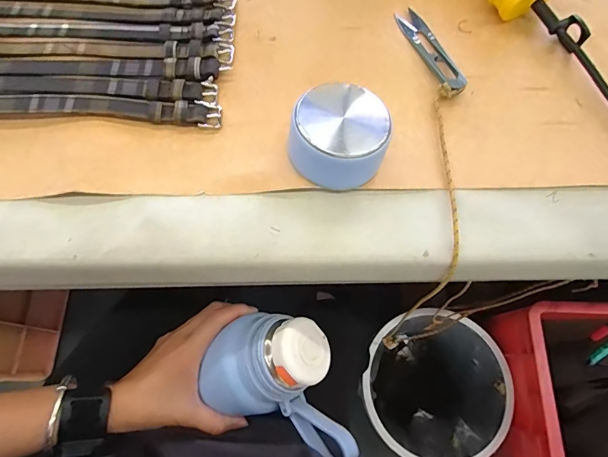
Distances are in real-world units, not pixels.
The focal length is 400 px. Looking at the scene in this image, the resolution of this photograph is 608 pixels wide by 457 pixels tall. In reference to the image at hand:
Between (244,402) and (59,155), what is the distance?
25.4 cm

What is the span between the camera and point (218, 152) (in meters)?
0.317

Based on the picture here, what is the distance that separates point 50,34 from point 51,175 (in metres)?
0.141

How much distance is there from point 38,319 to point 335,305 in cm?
70.6

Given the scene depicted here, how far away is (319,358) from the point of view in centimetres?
33.3

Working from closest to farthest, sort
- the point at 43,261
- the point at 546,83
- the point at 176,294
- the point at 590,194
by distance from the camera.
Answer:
the point at 43,261 < the point at 590,194 < the point at 546,83 < the point at 176,294

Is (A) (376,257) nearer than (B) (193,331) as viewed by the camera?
Yes

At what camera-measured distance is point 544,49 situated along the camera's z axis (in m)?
0.364

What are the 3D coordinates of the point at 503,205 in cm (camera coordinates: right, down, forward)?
(15.3, -1.8, 30.7)

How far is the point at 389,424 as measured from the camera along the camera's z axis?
0.902 meters

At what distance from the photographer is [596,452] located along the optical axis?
2.164 ft

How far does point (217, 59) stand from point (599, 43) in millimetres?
342

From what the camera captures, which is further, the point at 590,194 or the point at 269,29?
the point at 269,29

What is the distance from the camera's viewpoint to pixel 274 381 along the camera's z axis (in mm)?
332

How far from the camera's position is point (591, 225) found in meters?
0.304

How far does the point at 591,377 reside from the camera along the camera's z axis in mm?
665

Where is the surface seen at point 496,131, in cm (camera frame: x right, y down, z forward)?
(15.9, -8.0, 33.0)

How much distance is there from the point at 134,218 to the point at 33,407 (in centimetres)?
17.5

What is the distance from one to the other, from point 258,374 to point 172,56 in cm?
27.4

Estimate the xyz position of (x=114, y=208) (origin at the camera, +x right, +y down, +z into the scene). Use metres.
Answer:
(-0.140, -0.015, 0.296)

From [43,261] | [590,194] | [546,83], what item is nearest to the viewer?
[43,261]

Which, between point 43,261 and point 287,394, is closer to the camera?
point 43,261

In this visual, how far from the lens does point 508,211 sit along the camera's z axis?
1.002ft
